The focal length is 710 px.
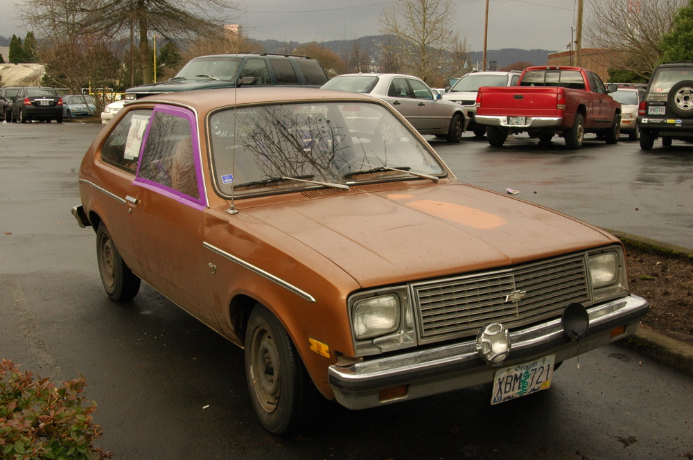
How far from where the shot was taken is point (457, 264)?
3.08 meters

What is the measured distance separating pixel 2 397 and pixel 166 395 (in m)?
1.41

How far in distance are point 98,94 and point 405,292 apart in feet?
129

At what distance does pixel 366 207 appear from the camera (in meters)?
3.83

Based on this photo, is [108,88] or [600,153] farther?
[108,88]

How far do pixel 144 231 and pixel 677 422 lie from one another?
3273 millimetres

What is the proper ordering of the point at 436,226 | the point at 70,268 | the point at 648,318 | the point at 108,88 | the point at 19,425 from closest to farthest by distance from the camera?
the point at 19,425 < the point at 436,226 < the point at 648,318 < the point at 70,268 < the point at 108,88

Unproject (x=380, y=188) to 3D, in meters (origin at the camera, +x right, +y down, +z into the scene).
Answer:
(0.20, -0.24, 4.21)

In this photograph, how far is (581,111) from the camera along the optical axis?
656 inches

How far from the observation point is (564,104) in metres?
15.5

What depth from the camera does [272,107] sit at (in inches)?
173

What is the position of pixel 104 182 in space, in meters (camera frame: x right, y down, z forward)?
(-1.79, -0.35, 5.28)

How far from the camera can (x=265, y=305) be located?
10.9ft

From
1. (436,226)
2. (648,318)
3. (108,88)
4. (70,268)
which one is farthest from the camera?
(108,88)

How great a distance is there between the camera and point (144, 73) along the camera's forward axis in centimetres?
3155

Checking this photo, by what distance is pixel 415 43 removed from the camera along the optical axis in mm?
50000

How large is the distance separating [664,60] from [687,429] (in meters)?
31.2

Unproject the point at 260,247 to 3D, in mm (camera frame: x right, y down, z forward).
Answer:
(-407, 83, 3367)

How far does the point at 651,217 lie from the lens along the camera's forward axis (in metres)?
8.38

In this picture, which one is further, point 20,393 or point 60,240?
point 60,240

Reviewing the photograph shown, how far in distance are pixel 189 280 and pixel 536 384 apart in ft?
6.51

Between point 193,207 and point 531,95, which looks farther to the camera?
point 531,95

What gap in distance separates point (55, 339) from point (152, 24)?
31.2 metres
